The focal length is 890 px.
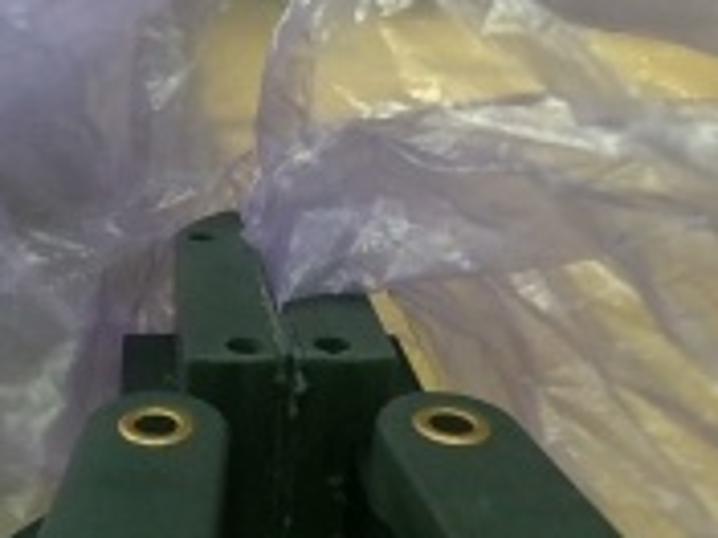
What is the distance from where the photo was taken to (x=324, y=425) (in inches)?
3.49

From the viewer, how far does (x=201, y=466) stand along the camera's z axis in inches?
2.78

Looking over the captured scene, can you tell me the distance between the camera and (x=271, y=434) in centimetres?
8.7

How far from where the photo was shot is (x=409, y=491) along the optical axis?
7.4 centimetres

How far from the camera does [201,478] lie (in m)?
0.07

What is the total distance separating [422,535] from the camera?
72 millimetres

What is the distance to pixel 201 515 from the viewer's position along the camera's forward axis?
2.57 inches

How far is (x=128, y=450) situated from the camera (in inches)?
2.80

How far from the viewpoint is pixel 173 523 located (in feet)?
0.21
